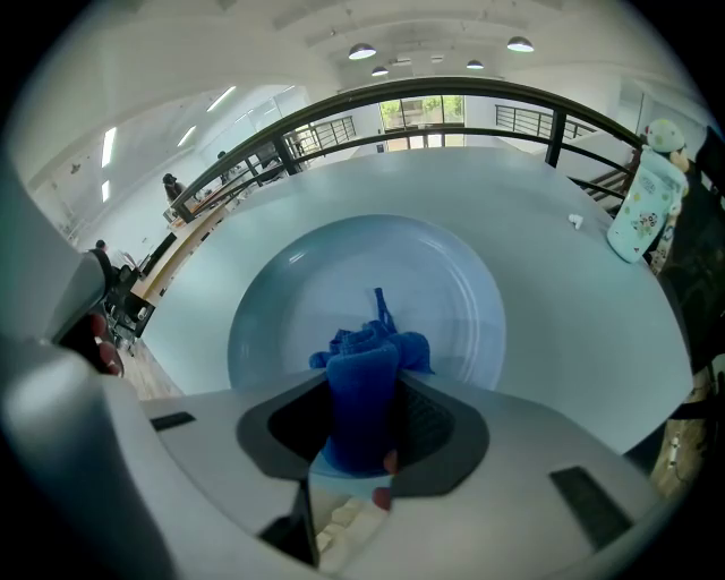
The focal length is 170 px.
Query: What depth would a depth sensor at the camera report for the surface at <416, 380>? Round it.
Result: 3 in.
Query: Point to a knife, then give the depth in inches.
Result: No knife visible.
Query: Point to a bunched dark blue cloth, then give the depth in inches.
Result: <365, 380>, 3 in
